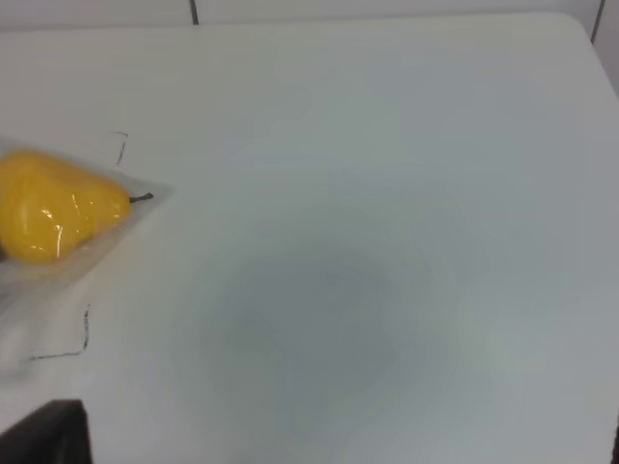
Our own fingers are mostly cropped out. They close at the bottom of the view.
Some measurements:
How far must the end effector move forward until its tips are level with the yellow pear? (Unit: mm) Just the number. Answer: 352
Relative to the hand, does the yellow pear fall on the left or right? Answer: left
